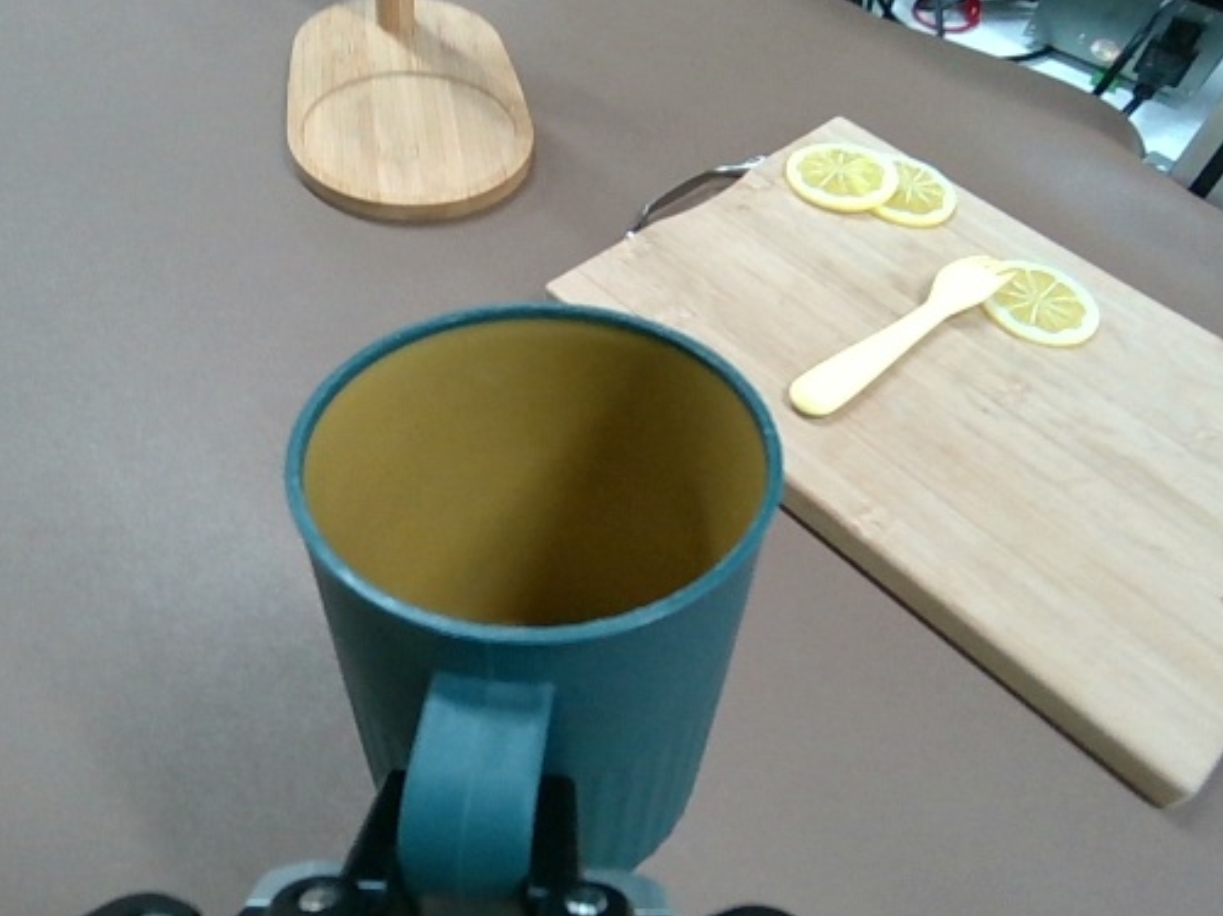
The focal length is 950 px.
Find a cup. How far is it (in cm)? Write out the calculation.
Pixel: (537, 488)
Opposite edges: (486, 308), (644, 856)
Apparent span = √((644 − 486)² + (856 − 308)²) = 570 px
Actual span ≈ 10.5 cm
Distance from the camera = focal length × actual span / apparent span = 950 × 10.5 / 570 = 17.5 cm
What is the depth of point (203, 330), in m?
0.439
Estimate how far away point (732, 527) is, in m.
0.164
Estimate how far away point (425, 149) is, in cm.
51.5
